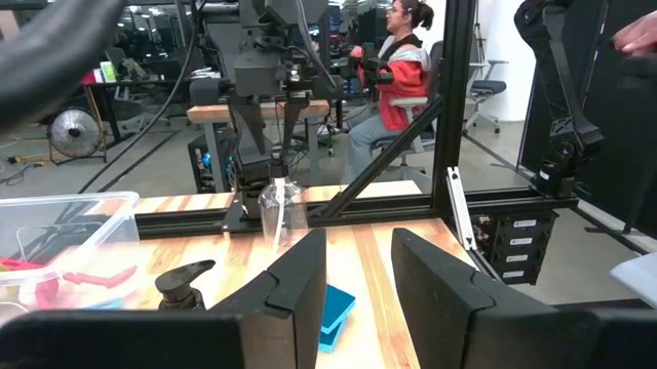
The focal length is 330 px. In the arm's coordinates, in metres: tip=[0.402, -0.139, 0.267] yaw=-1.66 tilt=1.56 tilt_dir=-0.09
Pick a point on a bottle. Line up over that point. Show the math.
Bottle: at (281, 200)
Going straight down, the gripper lands: below the image
Offset right in the image ≈ -0.098 m
Offset up in the image ≈ 0.372 m
Image right, in the arm's axes = (cos(yaw), sin(yaw)) = (cos(-1.66), sin(-1.66)) = (-0.089, -0.996)
Image up, in the arm's axes = (-sin(yaw), cos(yaw)) = (0.996, -0.089)
Move = offset right · image right + offset up · image up = -0.098 · (-0.089, -0.996) + 0.372 · (0.996, -0.089) = (0.379, 0.065) m
New position = tip + move = (0.402, -0.139) + (0.379, 0.065) = (0.781, -0.074) m
Distance to move = √(0.379² + 0.065²) = 0.385 m
Lined up before the move (within 0.02 m)? 0.385 ≥ 0.02, so no
